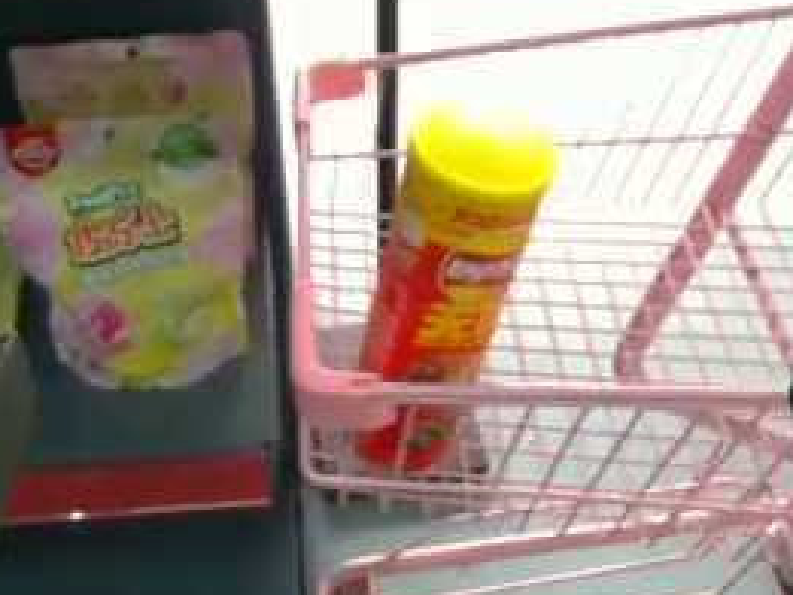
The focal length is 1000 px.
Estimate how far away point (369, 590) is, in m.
1.08
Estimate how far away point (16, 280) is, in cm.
81.8
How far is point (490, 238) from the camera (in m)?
0.45
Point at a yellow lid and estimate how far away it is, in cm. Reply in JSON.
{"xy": [487, 150], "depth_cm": 44.1}
